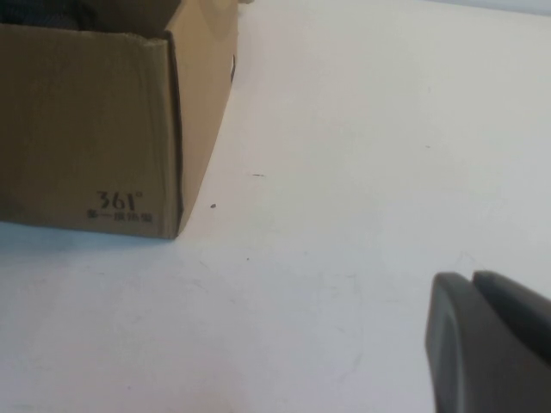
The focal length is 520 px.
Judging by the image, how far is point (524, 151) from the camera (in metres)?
0.413

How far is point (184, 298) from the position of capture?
0.277 meters

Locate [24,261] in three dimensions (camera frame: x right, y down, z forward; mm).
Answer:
(-135, 28, 289)

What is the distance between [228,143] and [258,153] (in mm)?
26

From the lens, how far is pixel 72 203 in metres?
0.298

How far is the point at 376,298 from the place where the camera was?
286mm

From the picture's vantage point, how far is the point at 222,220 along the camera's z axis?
32.6 cm

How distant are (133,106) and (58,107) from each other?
0.124 feet

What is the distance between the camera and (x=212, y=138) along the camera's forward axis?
0.371m

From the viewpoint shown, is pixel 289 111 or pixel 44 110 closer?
pixel 44 110

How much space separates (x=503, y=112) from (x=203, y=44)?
0.290 m

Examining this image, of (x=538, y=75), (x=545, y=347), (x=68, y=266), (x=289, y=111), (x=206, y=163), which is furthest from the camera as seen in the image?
(x=538, y=75)

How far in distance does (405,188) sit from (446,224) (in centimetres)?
4.1

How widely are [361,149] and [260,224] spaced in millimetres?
120

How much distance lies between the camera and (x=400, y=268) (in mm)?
305

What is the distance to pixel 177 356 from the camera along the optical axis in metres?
0.249

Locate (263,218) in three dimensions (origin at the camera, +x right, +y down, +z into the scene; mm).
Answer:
(-3, 4, 330)

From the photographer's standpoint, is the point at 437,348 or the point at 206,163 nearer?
the point at 437,348

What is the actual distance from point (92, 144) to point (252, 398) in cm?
14.8

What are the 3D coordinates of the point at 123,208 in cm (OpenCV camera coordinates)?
(-8.2, -0.2, 29.6)

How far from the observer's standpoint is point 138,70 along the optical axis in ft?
0.778

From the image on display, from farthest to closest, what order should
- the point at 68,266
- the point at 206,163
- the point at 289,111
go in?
1. the point at 289,111
2. the point at 206,163
3. the point at 68,266

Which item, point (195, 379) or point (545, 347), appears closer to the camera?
point (545, 347)
